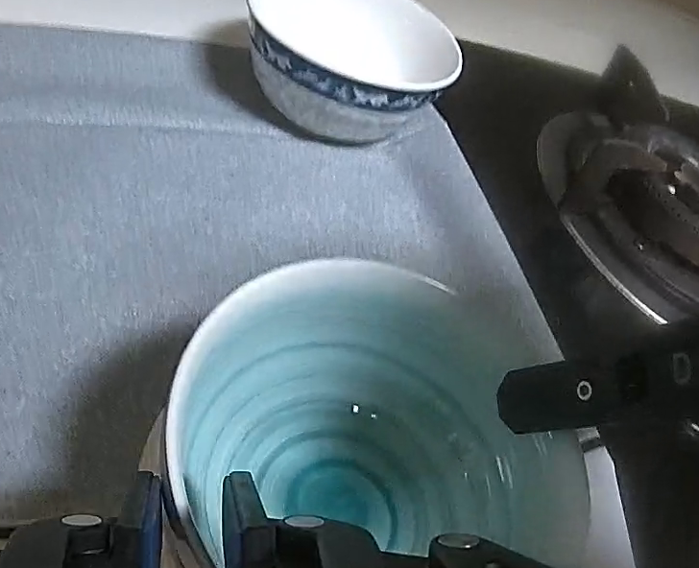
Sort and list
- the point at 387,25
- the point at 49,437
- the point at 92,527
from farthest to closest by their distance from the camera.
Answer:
the point at 387,25, the point at 49,437, the point at 92,527

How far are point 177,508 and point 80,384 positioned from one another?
11.9cm

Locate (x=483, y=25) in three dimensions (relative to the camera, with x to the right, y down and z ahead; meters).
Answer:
(0.117, -0.212, 0.561)

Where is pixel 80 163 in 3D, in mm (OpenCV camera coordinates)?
(-121, -56, 308)

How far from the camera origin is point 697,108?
2.045 ft

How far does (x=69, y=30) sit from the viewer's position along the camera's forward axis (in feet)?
1.198

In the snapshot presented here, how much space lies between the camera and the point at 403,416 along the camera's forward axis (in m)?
0.217

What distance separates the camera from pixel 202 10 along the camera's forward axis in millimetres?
435

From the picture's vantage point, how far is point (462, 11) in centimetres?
56.2

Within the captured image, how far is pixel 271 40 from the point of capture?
32.7 cm

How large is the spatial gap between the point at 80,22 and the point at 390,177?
0.674 feet

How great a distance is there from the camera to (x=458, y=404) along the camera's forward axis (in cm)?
21.2

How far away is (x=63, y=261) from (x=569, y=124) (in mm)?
364

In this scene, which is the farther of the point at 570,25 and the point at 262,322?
the point at 570,25

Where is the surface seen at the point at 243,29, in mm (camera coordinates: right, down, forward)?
(-63, -163, 434)

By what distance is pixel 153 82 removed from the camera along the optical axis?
360 mm

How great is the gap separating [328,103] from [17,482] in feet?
0.737

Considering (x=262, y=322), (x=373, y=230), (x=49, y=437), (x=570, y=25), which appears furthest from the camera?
(x=570, y=25)

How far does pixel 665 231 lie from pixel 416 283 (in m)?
0.261

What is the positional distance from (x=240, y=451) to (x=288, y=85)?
204mm

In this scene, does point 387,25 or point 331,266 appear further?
point 387,25

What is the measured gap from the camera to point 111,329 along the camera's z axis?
10.33 inches

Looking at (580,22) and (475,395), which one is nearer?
(475,395)
